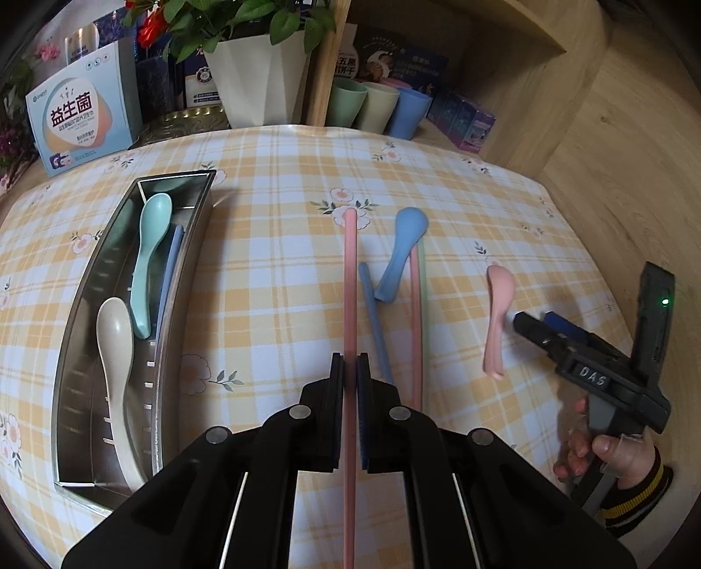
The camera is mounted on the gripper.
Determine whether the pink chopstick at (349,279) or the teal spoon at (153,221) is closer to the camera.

The pink chopstick

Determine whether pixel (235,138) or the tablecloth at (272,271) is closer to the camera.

The tablecloth at (272,271)

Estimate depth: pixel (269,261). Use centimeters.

22.3 centimeters

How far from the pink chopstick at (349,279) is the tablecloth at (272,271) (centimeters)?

9.5 centimeters

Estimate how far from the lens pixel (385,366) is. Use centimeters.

18.9 centimeters

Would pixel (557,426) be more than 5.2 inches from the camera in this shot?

Yep

